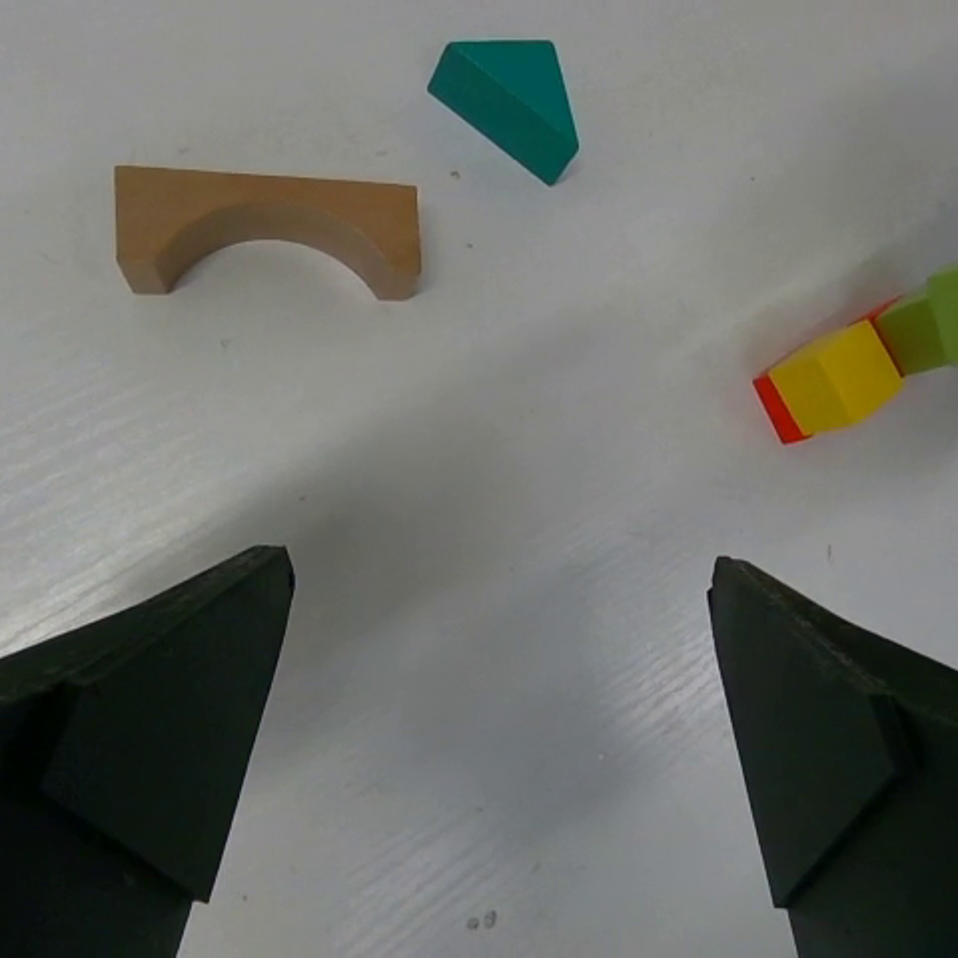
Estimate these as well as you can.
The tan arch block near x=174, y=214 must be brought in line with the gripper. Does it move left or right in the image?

Right.

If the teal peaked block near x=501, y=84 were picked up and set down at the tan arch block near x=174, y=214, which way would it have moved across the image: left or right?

Left.

